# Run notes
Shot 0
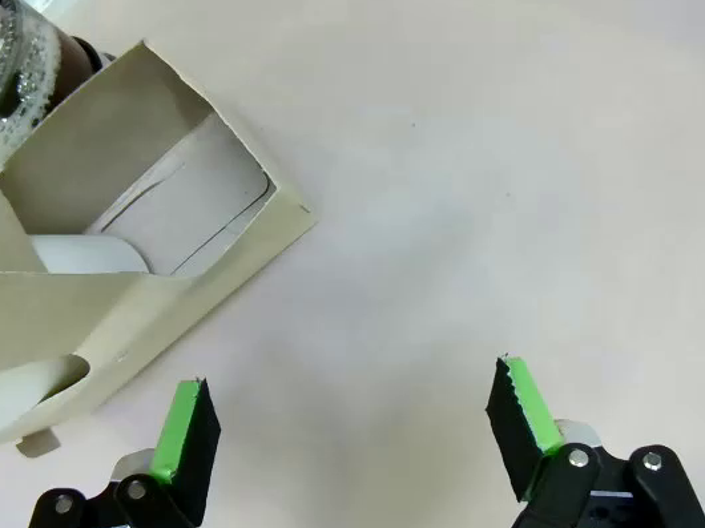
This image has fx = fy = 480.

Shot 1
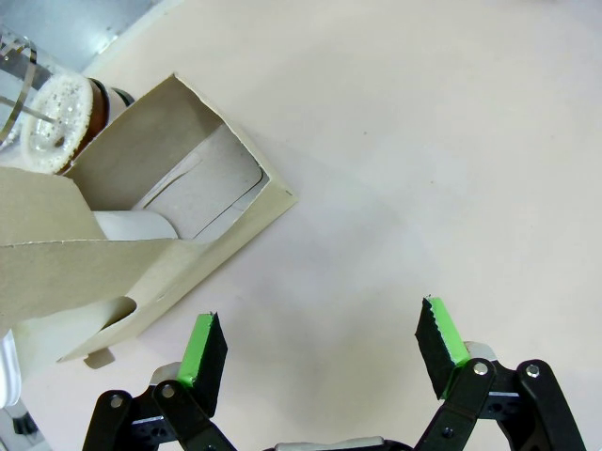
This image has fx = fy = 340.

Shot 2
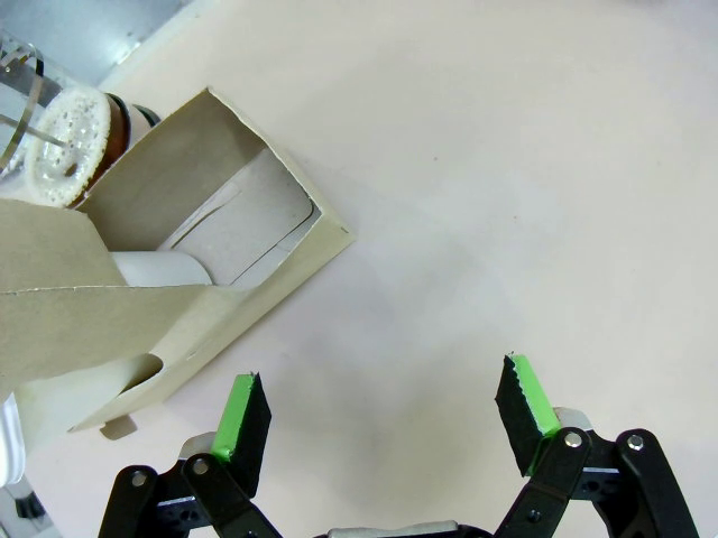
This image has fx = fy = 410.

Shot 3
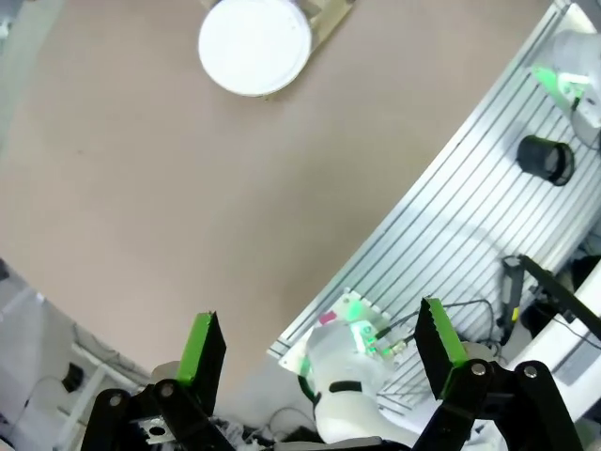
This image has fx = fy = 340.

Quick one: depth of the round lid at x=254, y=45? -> about 25.4 cm
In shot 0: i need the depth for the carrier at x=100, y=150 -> about 20.0 cm
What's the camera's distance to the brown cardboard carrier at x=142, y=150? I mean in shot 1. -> about 20.5 cm
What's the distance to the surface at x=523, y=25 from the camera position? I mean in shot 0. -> about 23.6 cm
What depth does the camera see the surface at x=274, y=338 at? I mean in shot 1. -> about 23.7 cm
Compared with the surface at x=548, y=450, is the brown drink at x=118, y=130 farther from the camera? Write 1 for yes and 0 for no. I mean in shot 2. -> 1
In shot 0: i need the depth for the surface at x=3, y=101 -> about 16.0 cm
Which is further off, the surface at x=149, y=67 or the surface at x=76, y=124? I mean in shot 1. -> the surface at x=149, y=67
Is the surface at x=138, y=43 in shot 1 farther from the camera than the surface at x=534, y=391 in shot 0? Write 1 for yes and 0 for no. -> 1
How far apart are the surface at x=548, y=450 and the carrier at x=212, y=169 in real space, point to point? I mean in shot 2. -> about 22.2 cm
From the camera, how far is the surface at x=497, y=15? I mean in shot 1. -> about 22.4 cm
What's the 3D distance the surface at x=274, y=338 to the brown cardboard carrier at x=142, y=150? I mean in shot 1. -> about 15.9 cm
